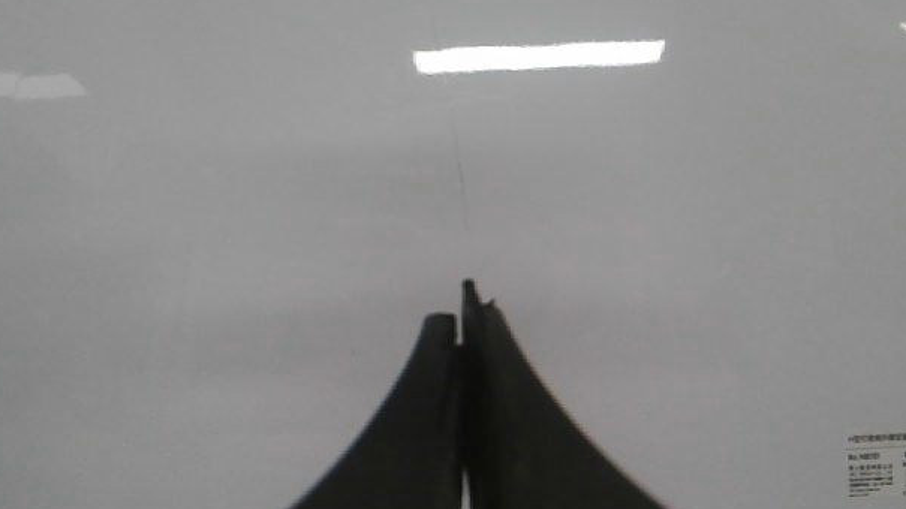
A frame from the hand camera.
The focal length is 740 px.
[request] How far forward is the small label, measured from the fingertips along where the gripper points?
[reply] Approx. 142 mm.
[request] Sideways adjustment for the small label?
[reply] Looks like 172 mm to the right.
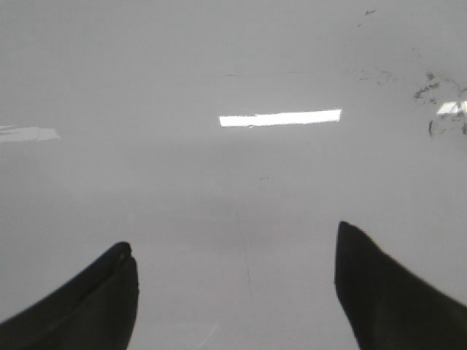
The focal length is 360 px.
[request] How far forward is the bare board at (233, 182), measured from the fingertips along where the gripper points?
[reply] Approx. 223 mm.
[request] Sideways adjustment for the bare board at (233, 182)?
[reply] Looks like 2 mm to the left.
